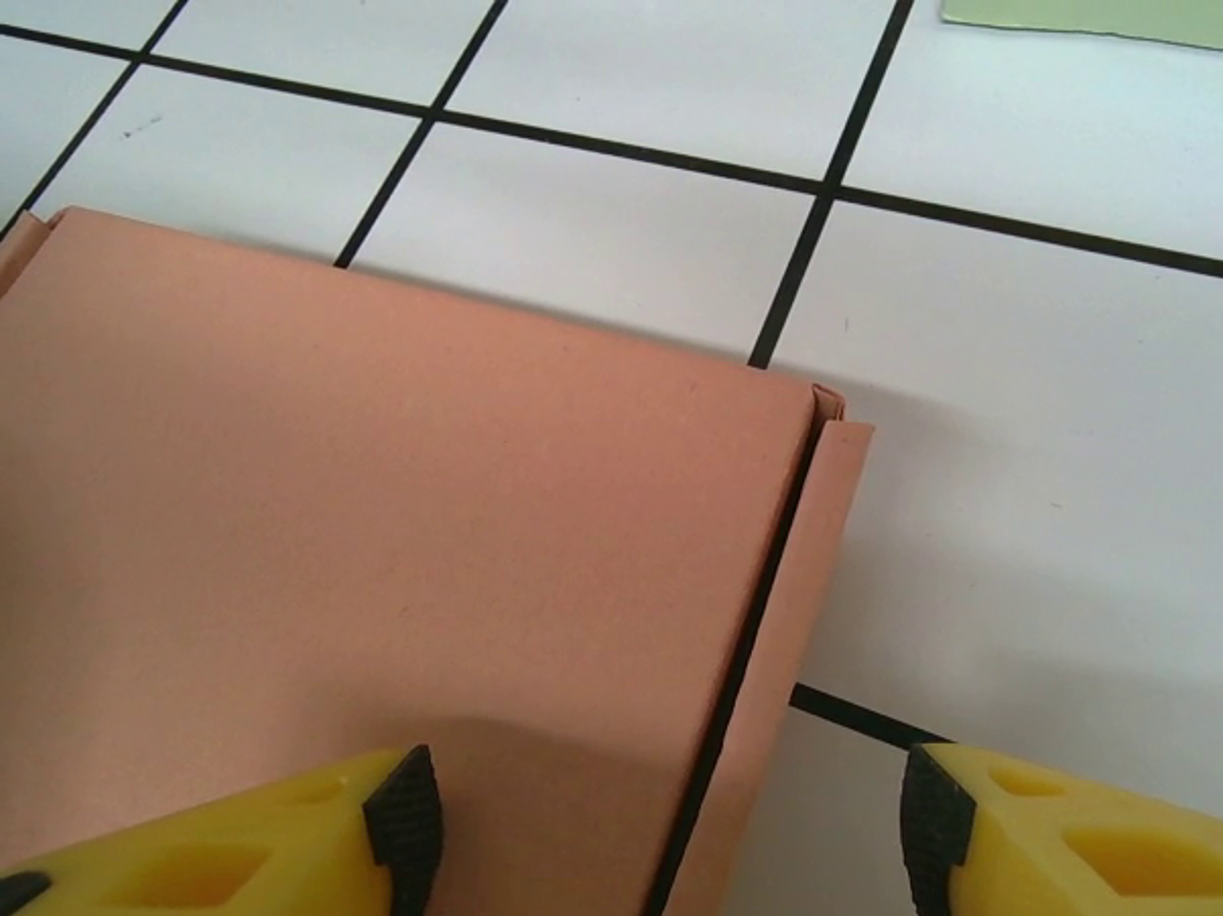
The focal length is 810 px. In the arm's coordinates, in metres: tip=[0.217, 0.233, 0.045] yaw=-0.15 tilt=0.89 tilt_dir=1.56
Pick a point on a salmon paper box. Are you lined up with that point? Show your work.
Salmon paper box: at (328, 512)
Spot straight below the gripper: (667, 792)
Gap right in the picture ≈ -0.045 m
Gap up in the picture ≈ 0.037 m
Picture right, in the arm's axes = (cos(yaw), sin(yaw)) = (cos(-0.15), sin(-0.15)) = (0.989, -0.149)
Picture up, in the arm's axes = (-sin(yaw), cos(yaw)) = (0.149, 0.989)
Move = gap right * picture right + gap up * picture up = -0.045 * (0.989, -0.149) + 0.037 * (0.149, 0.989) = (-0.039, 0.043) m
Target = tip + move = (0.217, 0.233) + (-0.039, 0.043) = (0.178, 0.276) m
Length of the move = sqrt((-0.039)^2 + 0.043^2) = 0.058 m
Lined up (within 0.02 m)? 0.058 >= 0.02, so no
